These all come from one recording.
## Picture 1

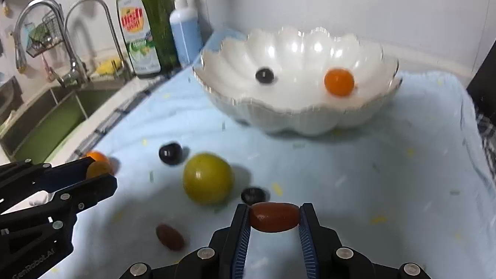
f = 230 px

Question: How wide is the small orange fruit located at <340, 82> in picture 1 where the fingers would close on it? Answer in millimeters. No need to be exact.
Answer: 45 millimeters

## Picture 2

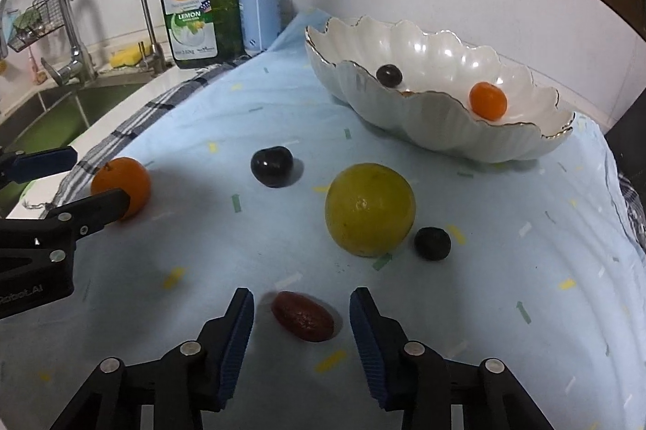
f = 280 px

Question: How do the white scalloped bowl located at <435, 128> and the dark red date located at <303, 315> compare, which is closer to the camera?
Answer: the dark red date

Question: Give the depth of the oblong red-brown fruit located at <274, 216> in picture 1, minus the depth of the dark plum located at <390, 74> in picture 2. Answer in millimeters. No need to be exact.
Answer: -152 millimeters

